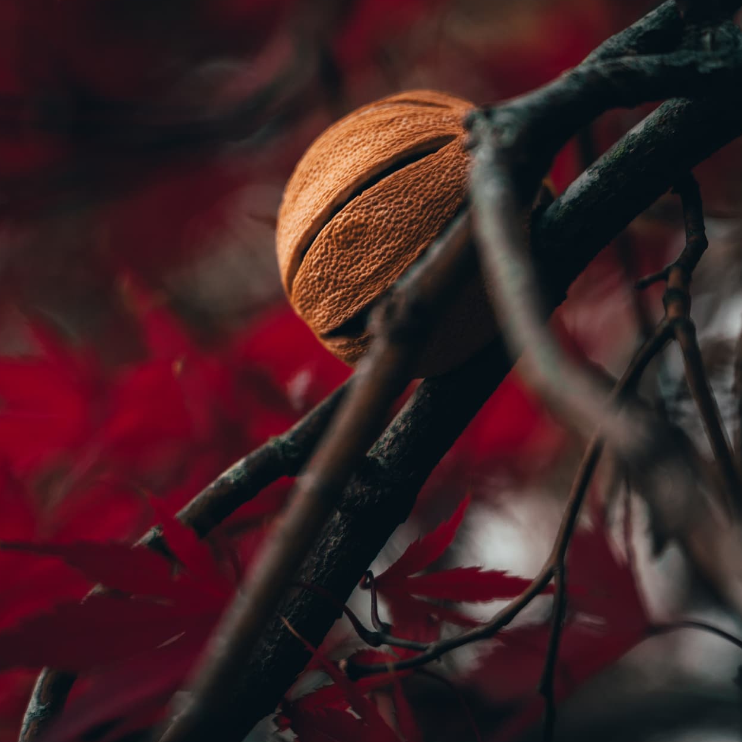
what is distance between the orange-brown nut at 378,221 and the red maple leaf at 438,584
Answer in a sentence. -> They're about 6 centimeters apart.
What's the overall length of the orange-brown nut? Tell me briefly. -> Around 4 centimeters, longest side.
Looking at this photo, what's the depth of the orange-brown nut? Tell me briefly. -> Roughly 16 centimeters.
